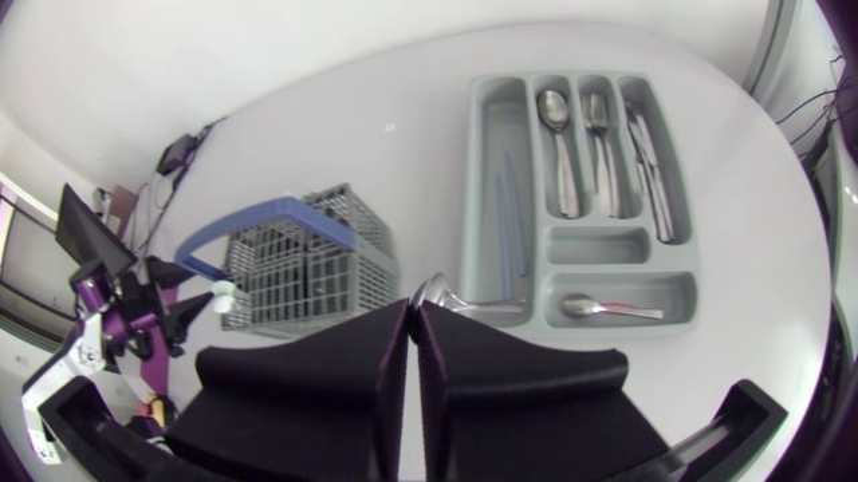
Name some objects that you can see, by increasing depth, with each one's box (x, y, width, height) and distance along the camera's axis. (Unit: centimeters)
1. silver knife: [635, 112, 39, 130], 29.7 cm
2. gray cutlery basket: [176, 183, 224, 157], 30.3 cm
3. gray cutlery tray: [457, 71, 243, 266], 30.5 cm
4. silver knife: [626, 104, 47, 138], 31.4 cm
5. silver fork: [582, 92, 39, 125], 36.9 cm

